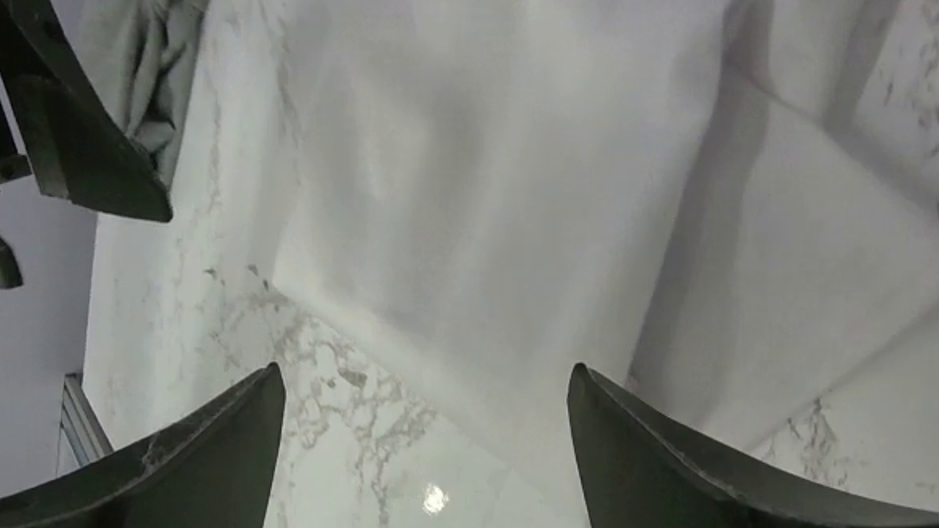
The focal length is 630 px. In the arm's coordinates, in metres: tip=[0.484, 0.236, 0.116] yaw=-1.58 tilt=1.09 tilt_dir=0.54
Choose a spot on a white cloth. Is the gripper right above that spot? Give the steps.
White cloth: at (507, 120)
Where the gripper would land: (567, 363)
Offset right in the image ≈ -0.030 m
Offset up in the image ≈ 0.082 m
Image right, in the arm's axes = (cos(yaw), sin(yaw)) = (cos(-1.58), sin(-1.58)) = (-0.009, -1.000)
Image up, in the arm's axes = (-sin(yaw), cos(yaw)) = (1.000, -0.009)
Move = offset right × image right + offset up × image up = -0.030 × (-0.009, -1.000) + 0.082 × (1.000, -0.009) = (0.082, 0.029) m
Goal = tip + move = (0.484, 0.236) + (0.082, 0.029) = (0.566, 0.265) m
Distance to move = √(0.082² + 0.029²) = 0.087 m
Lined up (within 0.02 m)? 0.087 ≥ 0.02, so no
